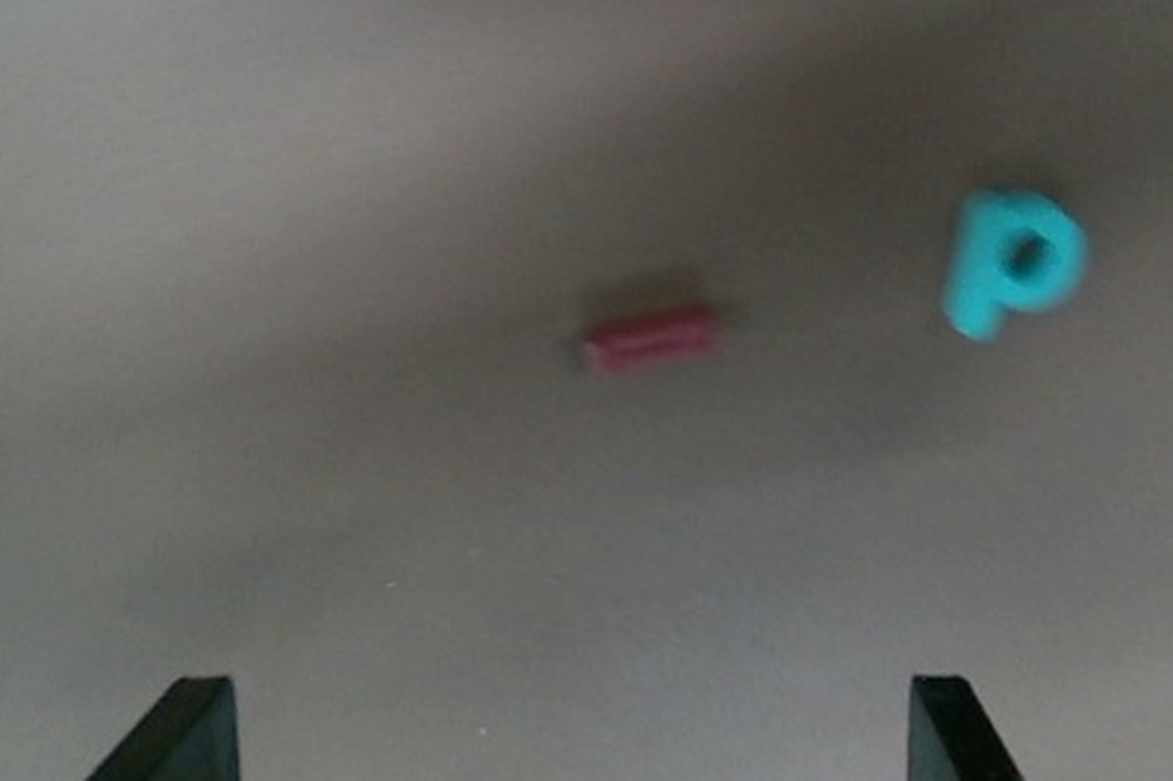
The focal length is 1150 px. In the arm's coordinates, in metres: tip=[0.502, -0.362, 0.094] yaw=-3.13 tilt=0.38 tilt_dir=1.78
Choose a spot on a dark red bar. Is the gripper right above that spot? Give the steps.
Dark red bar: pixel (682, 331)
Spot straight below the gripper: (564, 349)
Gap right in the image ≈ 0.026 m
Gap up in the image ≈ 0.006 m
Image right, in the arm's axes = (cos(yaw), sin(yaw)) = (cos(-3.13), sin(-3.13)) = (-1.000, -0.012)
Image up, in the arm's axes = (-sin(yaw), cos(yaw)) = (0.012, -1.000)
Move = gap right * image right + gap up * image up = 0.026 * (-1.000, -0.012) + 0.006 * (0.012, -1.000) = (-0.026, -0.006) m
Goal = tip + move = (0.502, -0.362) + (-0.026, -0.006) = (0.476, -0.368) m
Distance to move = sqrt((-0.026)^2 + (-0.006)^2) = 0.027 m
Lined up (within 0.02 m)? 0.027 >= 0.02, so no
